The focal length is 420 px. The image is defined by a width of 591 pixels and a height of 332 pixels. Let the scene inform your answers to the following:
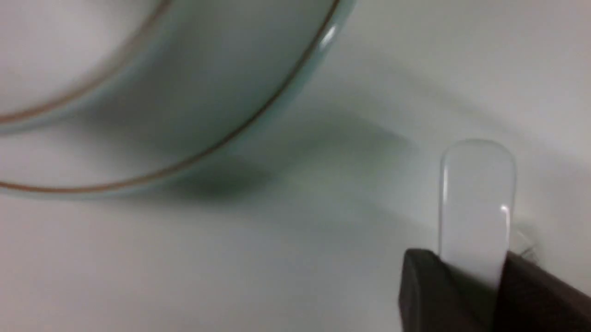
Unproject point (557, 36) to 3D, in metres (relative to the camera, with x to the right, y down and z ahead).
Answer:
(0.084, -0.045, 0.138)

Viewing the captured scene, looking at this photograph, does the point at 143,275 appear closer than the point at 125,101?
No

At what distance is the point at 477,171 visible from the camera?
10.3cm

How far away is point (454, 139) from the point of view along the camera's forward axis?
14.7cm

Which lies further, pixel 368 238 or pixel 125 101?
pixel 368 238

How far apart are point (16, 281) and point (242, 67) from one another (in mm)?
116

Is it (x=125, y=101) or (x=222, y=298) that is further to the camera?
(x=222, y=298)

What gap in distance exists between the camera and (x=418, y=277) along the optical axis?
0.312 ft

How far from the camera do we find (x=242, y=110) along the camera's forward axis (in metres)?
0.139

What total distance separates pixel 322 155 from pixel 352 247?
0.037 meters

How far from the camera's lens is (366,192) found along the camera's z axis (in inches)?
5.94

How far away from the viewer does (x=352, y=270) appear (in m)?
0.158

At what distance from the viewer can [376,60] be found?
13.9cm

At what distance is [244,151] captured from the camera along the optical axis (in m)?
0.146

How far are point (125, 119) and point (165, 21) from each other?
0.033 metres

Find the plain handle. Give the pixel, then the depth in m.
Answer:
(475, 198), 0.102 m

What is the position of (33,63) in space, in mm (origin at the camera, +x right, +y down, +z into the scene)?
(-84, -34, 131)
